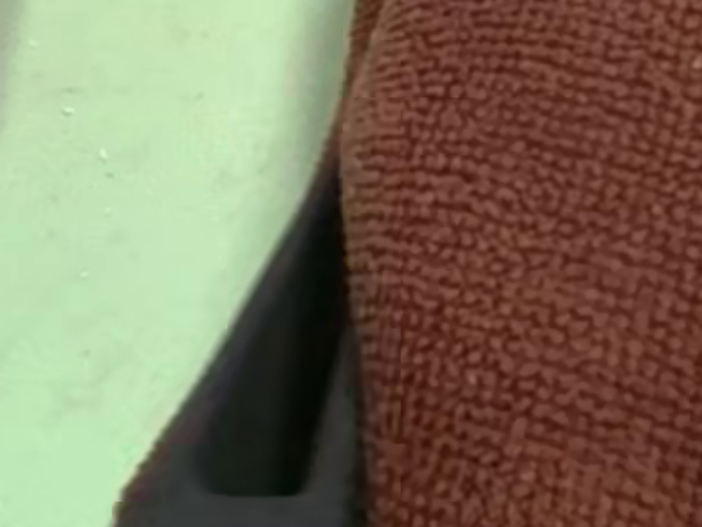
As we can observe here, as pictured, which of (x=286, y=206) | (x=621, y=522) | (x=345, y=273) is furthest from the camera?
(x=286, y=206)

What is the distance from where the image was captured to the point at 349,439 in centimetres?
9.3

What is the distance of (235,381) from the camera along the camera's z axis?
3.87 inches

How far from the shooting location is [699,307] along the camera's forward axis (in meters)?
0.086

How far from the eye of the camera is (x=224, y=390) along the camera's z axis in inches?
3.85

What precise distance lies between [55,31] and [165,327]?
4.5 cm

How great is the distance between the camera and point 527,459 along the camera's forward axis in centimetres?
8.6

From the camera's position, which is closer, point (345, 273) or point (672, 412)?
point (672, 412)

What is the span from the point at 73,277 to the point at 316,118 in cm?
3.5

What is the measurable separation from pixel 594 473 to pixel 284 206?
73mm

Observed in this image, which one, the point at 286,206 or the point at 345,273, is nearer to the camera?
the point at 345,273

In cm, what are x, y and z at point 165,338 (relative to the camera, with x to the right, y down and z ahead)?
(-2.1, 0.9, 14.4)

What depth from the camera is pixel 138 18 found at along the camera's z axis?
0.161m

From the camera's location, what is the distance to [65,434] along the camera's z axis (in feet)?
0.462

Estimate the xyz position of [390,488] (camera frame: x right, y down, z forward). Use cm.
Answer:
(0.3, 1.7, 9.0)

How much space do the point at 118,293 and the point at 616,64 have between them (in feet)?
0.247

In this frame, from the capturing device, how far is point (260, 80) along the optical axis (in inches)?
6.13

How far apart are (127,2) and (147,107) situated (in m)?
0.017

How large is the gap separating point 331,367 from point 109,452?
0.151 feet

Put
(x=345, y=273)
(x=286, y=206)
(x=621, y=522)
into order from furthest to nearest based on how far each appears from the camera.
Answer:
(x=286, y=206) > (x=345, y=273) > (x=621, y=522)

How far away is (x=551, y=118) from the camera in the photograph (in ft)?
0.304

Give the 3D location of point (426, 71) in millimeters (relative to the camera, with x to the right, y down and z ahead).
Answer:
(7, -16, 99)
